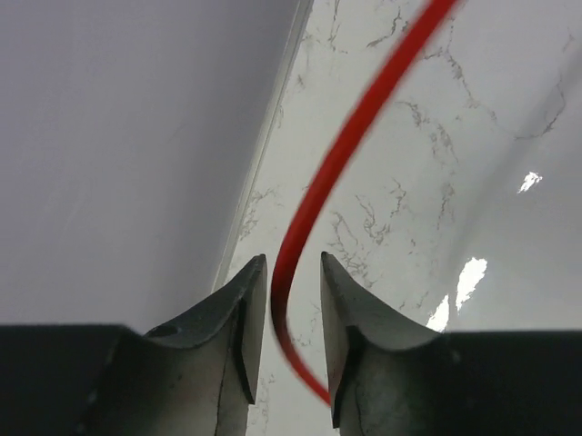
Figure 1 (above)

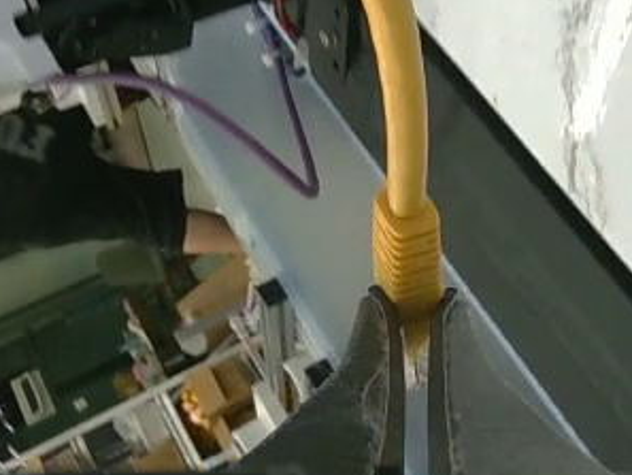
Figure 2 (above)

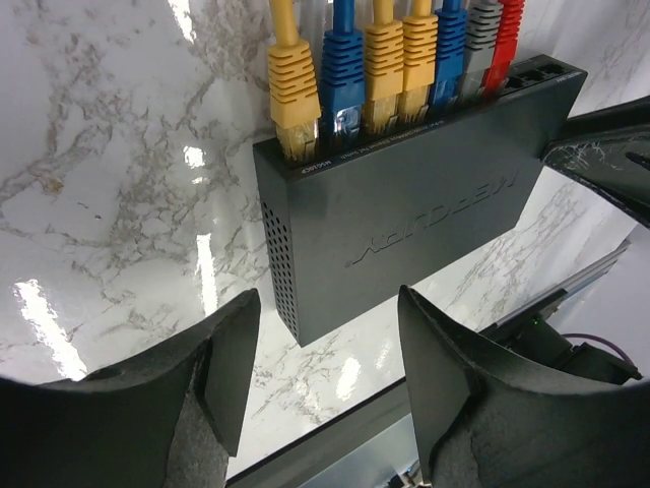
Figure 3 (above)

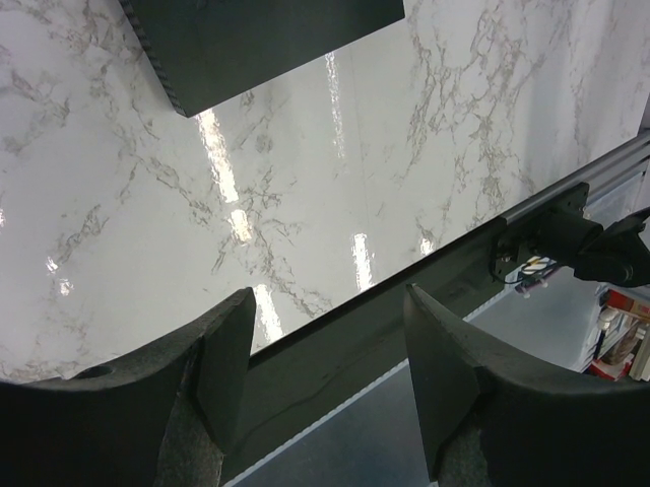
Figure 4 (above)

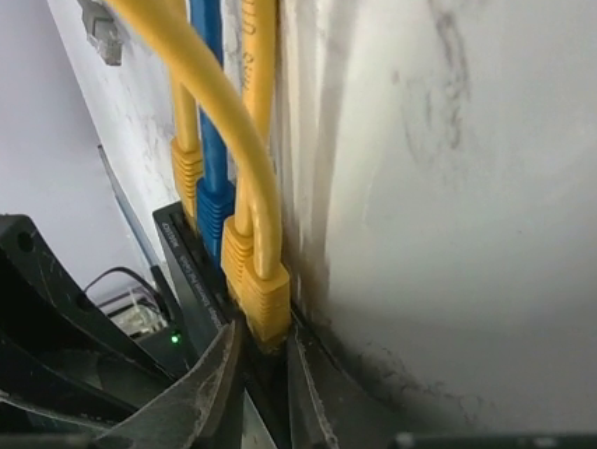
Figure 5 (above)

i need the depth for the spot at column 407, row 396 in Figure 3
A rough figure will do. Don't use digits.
Forty-six centimetres.
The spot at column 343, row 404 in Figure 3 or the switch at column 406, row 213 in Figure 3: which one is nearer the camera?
The switch at column 406, row 213 in Figure 3.
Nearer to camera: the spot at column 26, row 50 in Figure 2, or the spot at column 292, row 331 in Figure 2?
The spot at column 26, row 50 in Figure 2.
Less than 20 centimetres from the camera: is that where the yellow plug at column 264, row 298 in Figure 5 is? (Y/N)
Y.
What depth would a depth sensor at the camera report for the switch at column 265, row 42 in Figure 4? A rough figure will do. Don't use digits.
Twenty-one centimetres.
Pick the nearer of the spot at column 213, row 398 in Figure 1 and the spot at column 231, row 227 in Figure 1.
The spot at column 213, row 398 in Figure 1.
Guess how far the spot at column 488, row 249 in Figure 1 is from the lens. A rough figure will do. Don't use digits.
Eighteen centimetres.
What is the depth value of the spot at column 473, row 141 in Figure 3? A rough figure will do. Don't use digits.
Seventeen centimetres.
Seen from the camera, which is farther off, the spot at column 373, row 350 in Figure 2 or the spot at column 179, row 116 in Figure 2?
The spot at column 179, row 116 in Figure 2.
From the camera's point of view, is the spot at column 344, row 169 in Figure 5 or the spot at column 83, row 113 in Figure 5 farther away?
The spot at column 83, row 113 in Figure 5.
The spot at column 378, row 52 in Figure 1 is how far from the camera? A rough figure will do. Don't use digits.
Twenty centimetres.
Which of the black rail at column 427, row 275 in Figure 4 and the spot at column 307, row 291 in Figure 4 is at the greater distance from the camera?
The black rail at column 427, row 275 in Figure 4.
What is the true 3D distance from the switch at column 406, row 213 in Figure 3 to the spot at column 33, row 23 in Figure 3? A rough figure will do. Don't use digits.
Thirteen centimetres.
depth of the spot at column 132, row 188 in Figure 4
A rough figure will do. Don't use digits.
Twenty-three centimetres.
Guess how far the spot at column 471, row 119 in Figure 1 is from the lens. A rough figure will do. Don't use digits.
Seventeen centimetres.
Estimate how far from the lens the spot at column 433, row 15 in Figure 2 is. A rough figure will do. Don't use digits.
Thirty-eight centimetres.
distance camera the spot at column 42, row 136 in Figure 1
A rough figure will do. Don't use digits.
Twenty-two centimetres.
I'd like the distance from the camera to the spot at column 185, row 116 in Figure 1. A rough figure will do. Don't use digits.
Twenty-eight centimetres.
